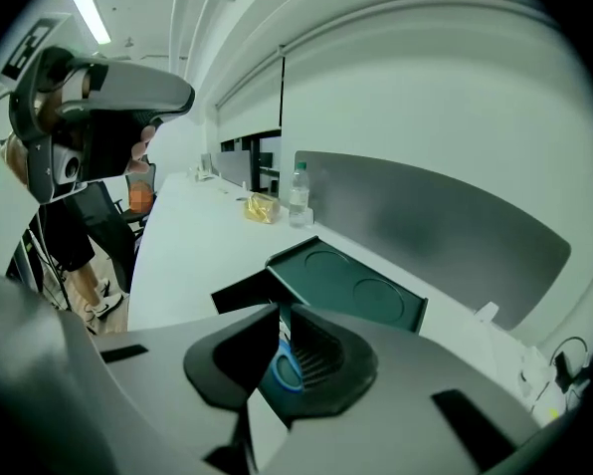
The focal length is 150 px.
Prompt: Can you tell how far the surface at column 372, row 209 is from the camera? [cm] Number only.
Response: 37.8

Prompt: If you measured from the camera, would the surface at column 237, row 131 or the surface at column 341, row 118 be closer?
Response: surface at column 341, row 118

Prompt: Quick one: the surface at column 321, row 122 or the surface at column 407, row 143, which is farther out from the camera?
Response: surface at column 321, row 122

